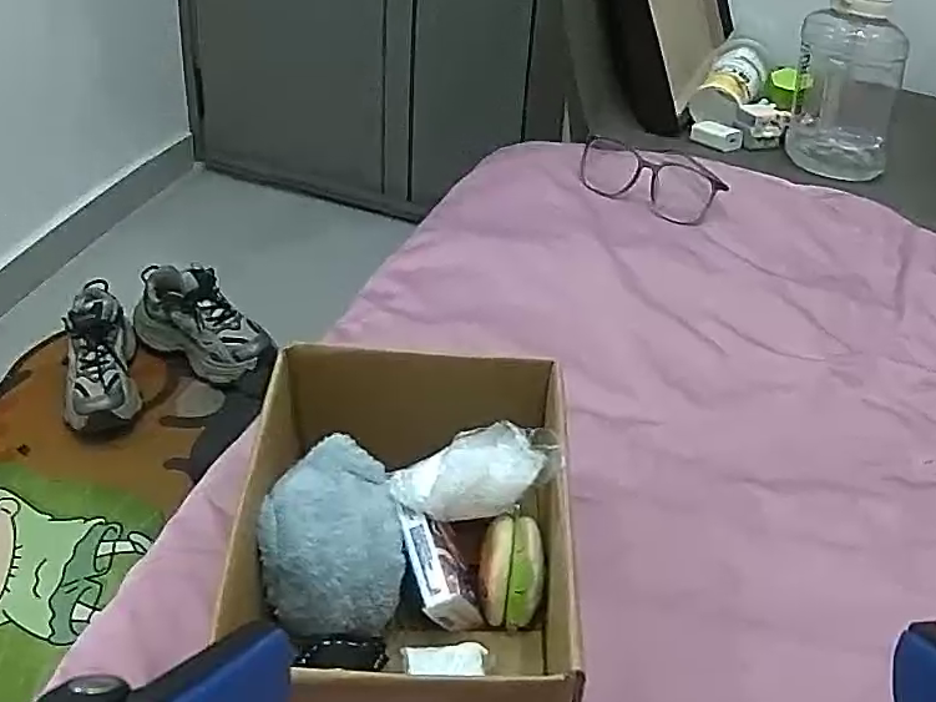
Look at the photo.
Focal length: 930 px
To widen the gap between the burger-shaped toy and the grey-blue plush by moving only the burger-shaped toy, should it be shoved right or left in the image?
right
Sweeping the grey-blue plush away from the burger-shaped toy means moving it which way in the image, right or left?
left
